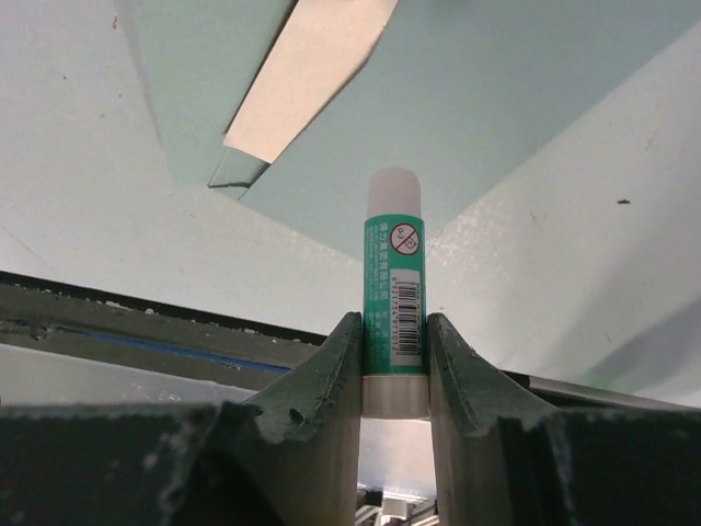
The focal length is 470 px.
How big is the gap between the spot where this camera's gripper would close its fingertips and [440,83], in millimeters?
95

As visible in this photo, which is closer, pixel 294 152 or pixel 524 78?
pixel 524 78

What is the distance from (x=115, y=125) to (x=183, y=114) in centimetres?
3.6

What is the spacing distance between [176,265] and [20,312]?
0.585 ft

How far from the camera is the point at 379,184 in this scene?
0.492 ft

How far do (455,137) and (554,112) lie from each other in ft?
0.135

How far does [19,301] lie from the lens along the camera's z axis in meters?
0.386

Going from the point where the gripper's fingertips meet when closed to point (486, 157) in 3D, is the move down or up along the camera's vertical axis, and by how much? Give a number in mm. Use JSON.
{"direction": "up", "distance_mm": 64}

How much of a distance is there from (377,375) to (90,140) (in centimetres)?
19.2

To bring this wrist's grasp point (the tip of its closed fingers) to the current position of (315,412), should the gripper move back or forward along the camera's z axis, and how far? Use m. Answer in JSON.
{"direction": "back", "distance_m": 0.077}

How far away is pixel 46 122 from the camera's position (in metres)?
0.233

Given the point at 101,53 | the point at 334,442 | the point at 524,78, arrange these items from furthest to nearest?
the point at 101,53, the point at 524,78, the point at 334,442

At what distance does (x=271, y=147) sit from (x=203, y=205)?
2.55 inches

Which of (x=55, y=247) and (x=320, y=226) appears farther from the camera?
(x=55, y=247)

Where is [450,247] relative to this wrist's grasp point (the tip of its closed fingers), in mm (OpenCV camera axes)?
(41, -27, 109)

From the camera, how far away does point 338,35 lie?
0.171m

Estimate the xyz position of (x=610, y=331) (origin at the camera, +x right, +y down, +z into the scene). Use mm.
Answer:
(176, 46, 302)

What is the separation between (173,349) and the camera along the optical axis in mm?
418

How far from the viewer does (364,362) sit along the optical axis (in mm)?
134

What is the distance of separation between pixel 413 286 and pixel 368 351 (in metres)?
0.023

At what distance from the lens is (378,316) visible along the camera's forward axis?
13.5 centimetres

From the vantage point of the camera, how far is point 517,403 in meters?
0.074

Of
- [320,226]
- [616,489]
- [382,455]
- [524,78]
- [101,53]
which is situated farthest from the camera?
[382,455]

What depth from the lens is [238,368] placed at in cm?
42.6

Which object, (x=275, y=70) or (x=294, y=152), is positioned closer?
(x=275, y=70)

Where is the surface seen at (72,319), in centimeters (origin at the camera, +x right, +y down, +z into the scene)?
(-22.2, 4.6, 40.0)

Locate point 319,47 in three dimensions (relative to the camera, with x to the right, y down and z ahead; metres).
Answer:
(-0.011, -0.080, 0.177)
